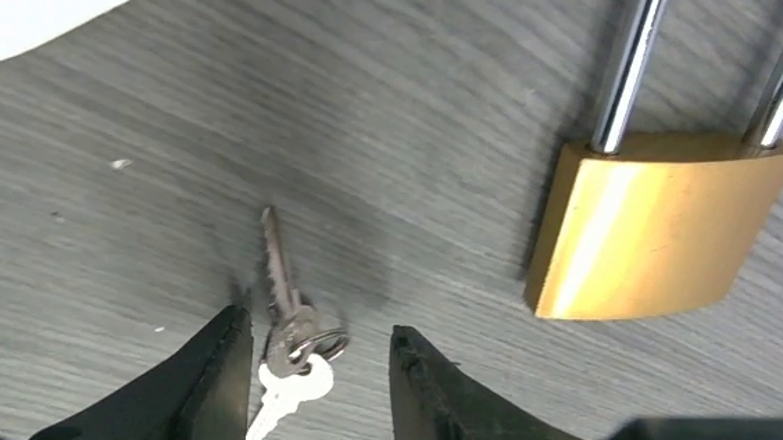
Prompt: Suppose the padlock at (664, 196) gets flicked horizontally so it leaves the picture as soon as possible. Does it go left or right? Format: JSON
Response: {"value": "right"}

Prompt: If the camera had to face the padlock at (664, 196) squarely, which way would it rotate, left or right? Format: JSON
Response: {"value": "right"}

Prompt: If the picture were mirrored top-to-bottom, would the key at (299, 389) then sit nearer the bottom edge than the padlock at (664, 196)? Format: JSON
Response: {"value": "no"}

